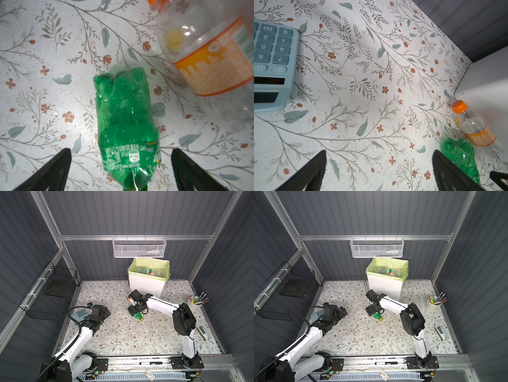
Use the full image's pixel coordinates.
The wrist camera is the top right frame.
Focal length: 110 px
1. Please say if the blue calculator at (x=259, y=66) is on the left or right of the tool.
left
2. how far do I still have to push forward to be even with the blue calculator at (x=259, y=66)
roughly 8.7cm
